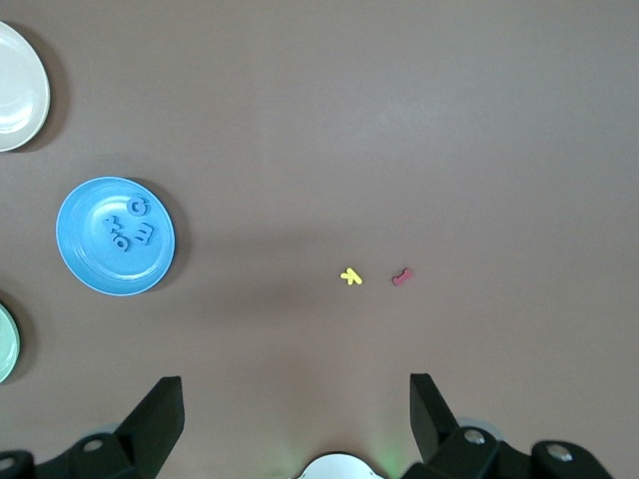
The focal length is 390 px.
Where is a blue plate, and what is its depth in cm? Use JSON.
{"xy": [85, 254], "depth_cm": 64.6}
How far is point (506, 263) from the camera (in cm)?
63.8
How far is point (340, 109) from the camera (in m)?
0.60
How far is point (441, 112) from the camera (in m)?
0.60
